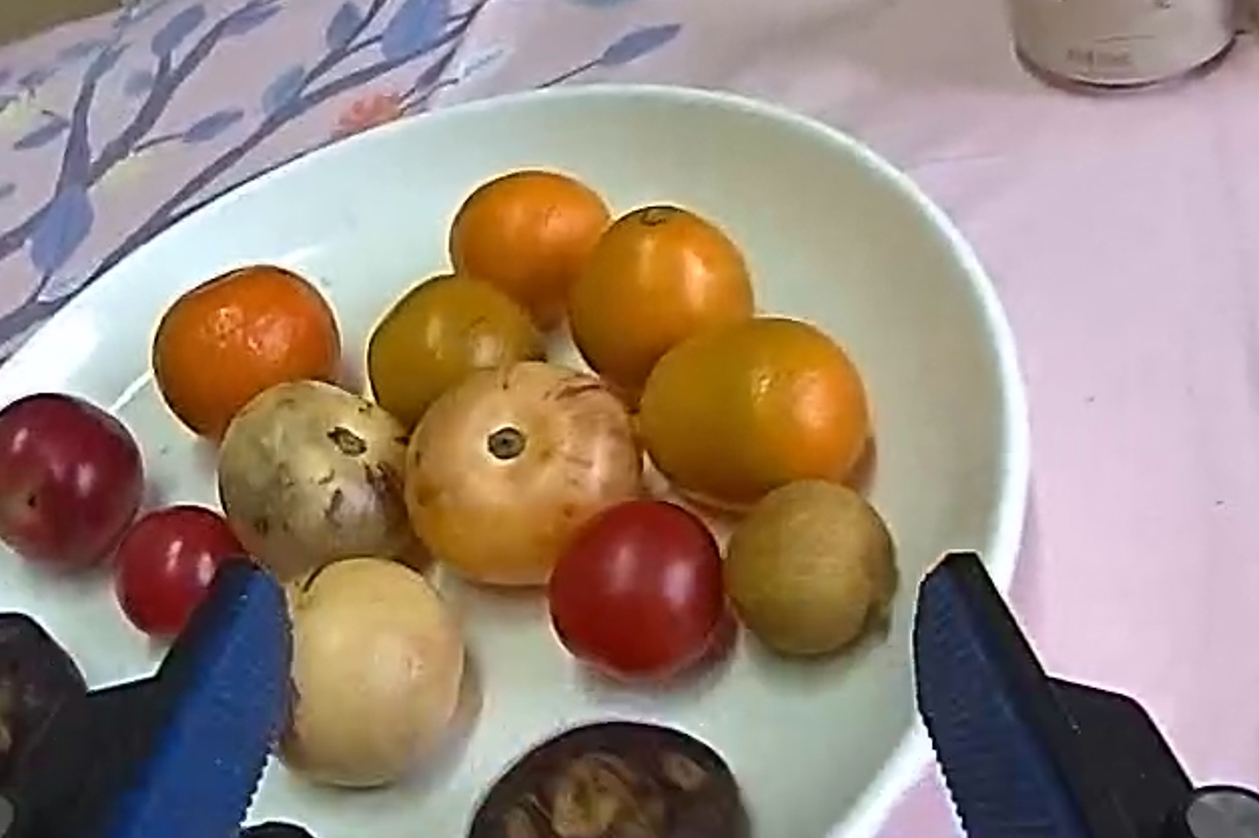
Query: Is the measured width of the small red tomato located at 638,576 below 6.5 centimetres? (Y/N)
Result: Y
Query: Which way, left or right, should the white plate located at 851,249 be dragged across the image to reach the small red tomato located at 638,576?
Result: left
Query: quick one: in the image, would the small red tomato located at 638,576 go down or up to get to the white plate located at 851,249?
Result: up
